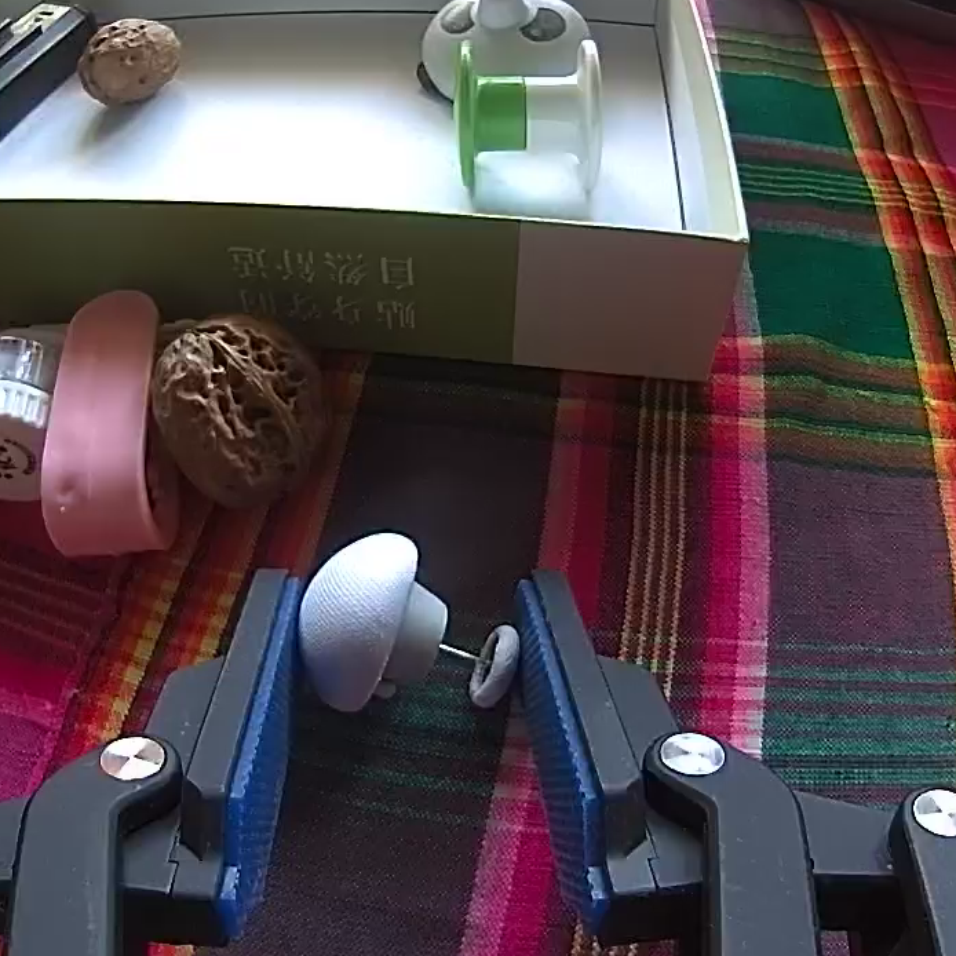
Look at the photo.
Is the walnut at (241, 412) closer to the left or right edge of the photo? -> left
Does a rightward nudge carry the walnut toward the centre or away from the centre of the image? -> toward the centre
